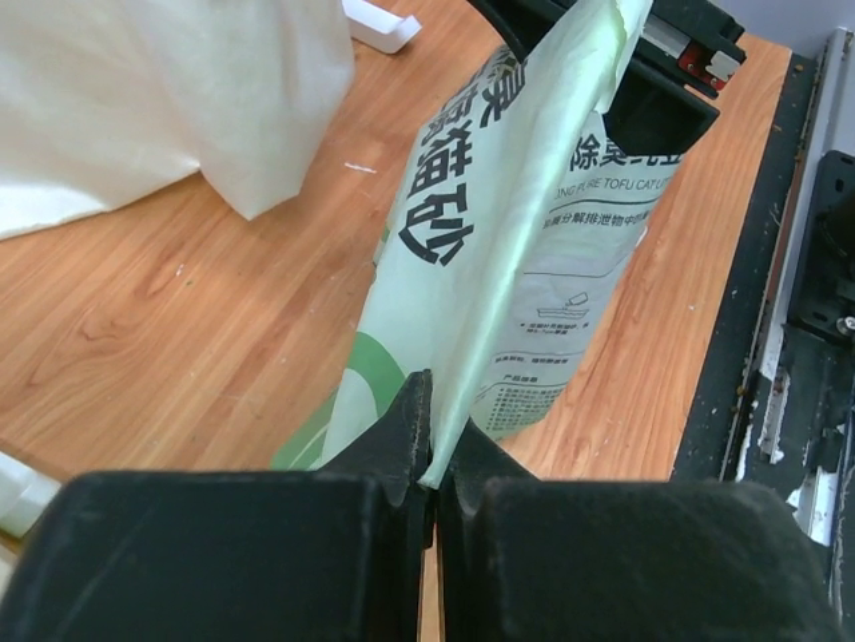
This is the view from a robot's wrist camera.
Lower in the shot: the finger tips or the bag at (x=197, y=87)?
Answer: The finger tips
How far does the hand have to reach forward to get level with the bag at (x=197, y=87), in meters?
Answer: 0.191 m
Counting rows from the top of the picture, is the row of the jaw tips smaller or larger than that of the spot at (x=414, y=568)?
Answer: Smaller
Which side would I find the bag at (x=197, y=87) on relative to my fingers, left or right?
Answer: Left
